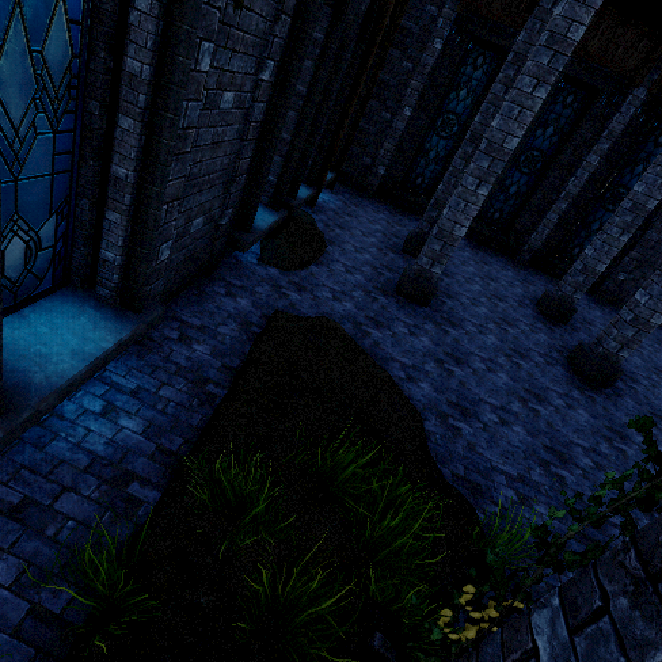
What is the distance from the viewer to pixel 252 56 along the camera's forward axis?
4951 millimetres

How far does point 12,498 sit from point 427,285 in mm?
7675

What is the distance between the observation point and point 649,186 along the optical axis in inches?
411

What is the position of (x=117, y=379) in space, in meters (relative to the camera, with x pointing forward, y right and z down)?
(4.26, -2.20, 0.50)

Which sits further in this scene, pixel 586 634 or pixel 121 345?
pixel 121 345

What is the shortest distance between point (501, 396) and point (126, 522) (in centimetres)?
603

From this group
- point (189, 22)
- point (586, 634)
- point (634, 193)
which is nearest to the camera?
point (586, 634)

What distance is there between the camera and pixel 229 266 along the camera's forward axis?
729 centimetres

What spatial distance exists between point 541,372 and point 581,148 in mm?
9599

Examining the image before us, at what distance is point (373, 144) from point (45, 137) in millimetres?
13817

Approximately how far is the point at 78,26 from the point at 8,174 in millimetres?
1130

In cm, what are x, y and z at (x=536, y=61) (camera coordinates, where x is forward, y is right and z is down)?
(722, 318, -420)

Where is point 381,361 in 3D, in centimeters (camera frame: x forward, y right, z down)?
(670, 75, 47)

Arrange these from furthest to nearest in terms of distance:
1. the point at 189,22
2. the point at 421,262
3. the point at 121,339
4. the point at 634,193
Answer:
the point at 634,193 > the point at 421,262 > the point at 121,339 > the point at 189,22

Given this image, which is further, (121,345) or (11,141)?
(121,345)

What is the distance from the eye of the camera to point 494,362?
8295mm

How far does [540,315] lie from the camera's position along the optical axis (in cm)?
1196

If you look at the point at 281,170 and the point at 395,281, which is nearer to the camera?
the point at 281,170

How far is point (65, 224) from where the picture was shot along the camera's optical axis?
11.9ft

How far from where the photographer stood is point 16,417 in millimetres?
2813

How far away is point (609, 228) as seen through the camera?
1101 centimetres

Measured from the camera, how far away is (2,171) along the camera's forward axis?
277 cm

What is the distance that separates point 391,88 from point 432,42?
5.37 feet
